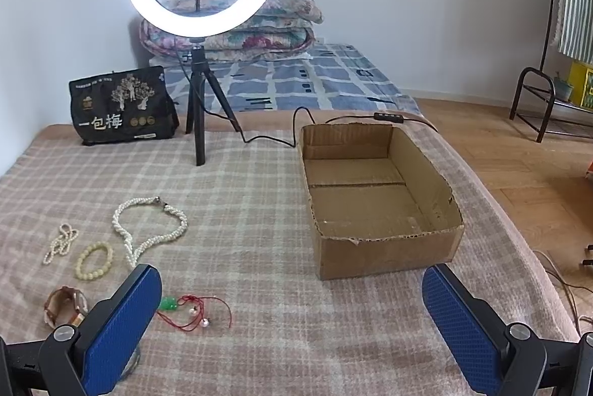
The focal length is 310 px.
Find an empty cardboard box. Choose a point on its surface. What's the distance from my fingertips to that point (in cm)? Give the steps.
Where the fingertips would meet: pixel (294, 261), depth: about 12.9 cm
Empty cardboard box: pixel (379, 204), depth: about 41.5 cm
Ahead = object depth - fingertip depth = 41.5 - 12.9 = 28.6 cm
Right of the fingertips: about 11.9 cm
Down from the fingertips: about 0.3 cm
Straight-line distance = sqrt(ahead^2 + right^2 + down^2) = sqrt(28.6^2 + 11.9^2 + 0.3^2) = 31.0 cm
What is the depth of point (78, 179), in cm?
46.4
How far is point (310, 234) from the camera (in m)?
0.370
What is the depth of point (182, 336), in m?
0.255
